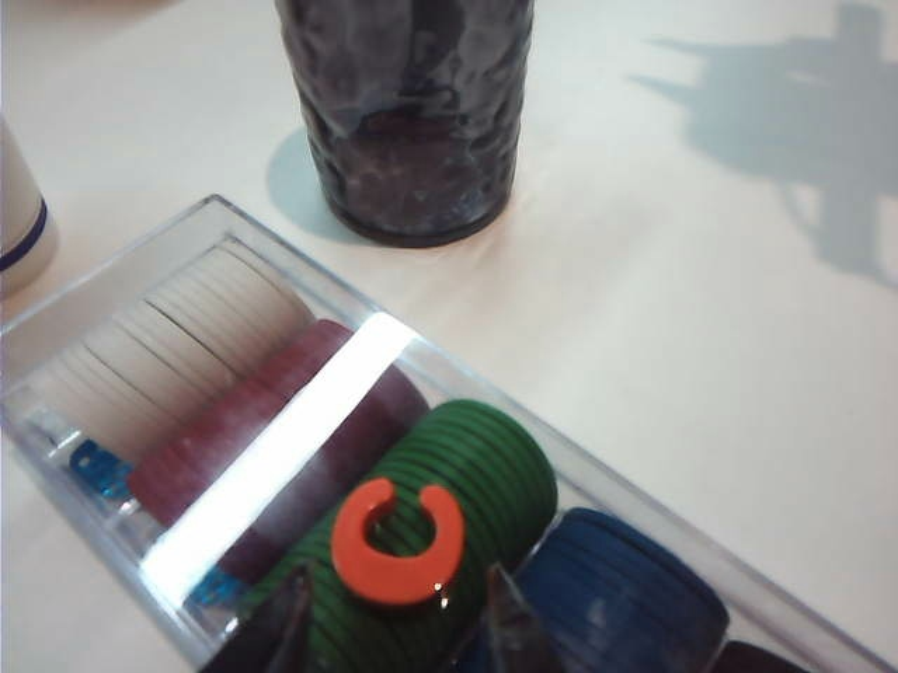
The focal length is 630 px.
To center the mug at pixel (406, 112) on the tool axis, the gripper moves 0.007 m left and 0.048 m up.
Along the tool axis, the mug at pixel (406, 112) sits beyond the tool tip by 0.122 m.
